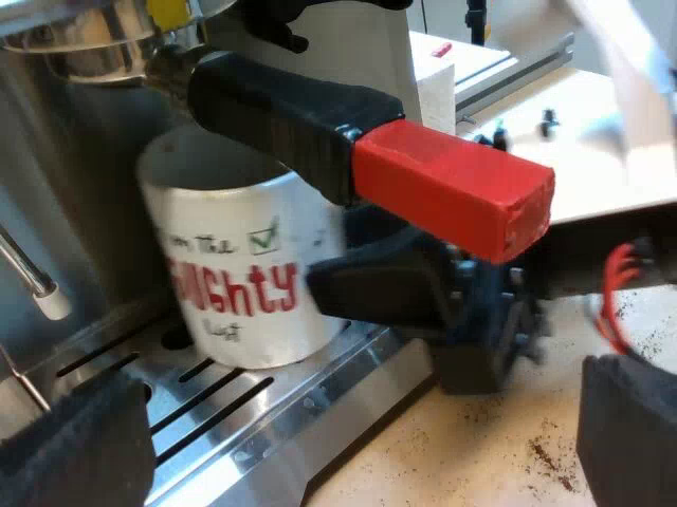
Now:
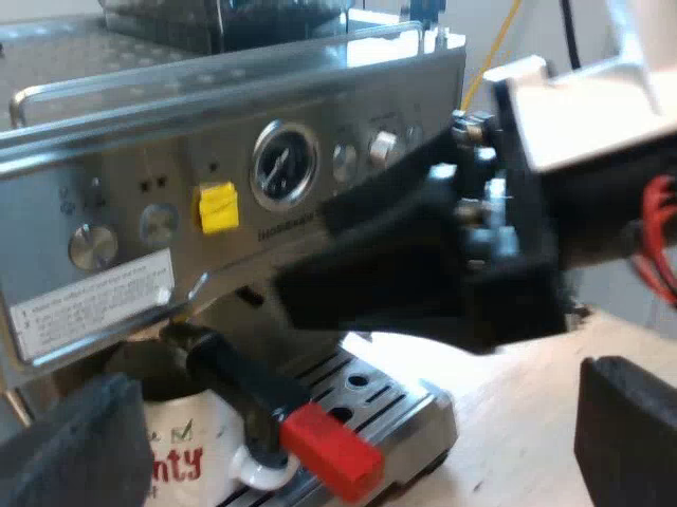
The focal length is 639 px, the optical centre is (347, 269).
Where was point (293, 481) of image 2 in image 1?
hidden
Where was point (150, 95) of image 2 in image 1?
out of view
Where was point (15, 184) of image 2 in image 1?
out of view
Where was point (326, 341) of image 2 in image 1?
hidden
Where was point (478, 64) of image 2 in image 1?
out of view
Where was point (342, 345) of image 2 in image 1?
hidden
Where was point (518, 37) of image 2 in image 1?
out of view
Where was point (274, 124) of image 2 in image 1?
out of view
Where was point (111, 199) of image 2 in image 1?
out of view
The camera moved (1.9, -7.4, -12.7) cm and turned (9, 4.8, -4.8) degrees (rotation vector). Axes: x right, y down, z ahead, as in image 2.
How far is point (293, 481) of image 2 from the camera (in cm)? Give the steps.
Same point in image 1: hidden, so can't triangulate
Depth ≈ 43.4 cm
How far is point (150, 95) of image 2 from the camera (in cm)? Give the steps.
Same point in image 1: out of view, so can't triangulate
Depth ≈ 26.5 cm
